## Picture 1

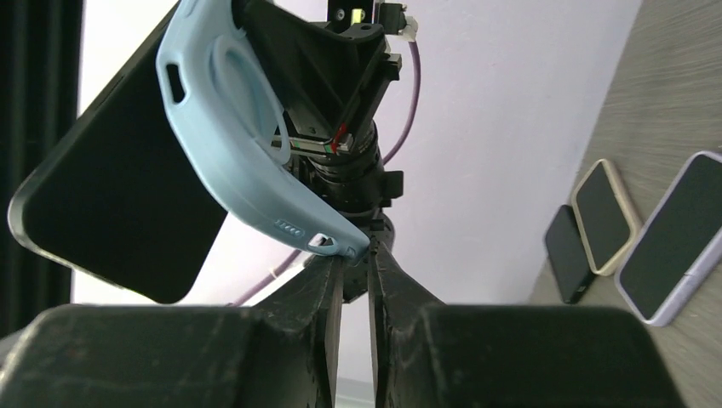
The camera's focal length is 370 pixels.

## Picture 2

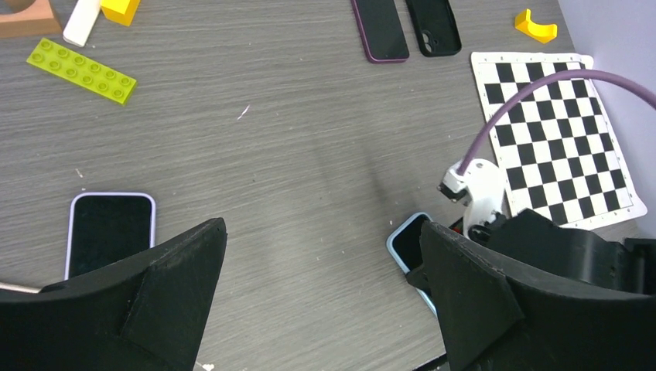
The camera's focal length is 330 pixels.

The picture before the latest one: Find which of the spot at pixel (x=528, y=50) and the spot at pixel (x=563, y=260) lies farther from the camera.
the spot at pixel (x=528, y=50)

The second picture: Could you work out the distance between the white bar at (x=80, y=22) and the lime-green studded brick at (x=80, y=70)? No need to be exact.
approximately 6cm

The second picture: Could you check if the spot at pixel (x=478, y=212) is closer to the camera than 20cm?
no

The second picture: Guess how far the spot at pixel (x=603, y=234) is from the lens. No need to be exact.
approximately 59cm

